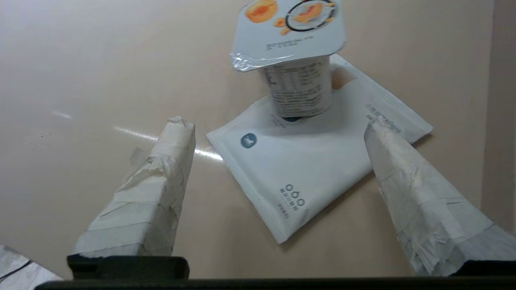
Operator: Looking at the picture, what's the actual width of the cup?
a: 4.2 cm
b: 34.9 cm
c: 8.6 cm
d: 17.3 cm
Robot: a
Operator: The sachet — depth?
a: 8.5 cm
b: 17.5 cm
c: 74.8 cm
d: 36.2 cm
Robot: b
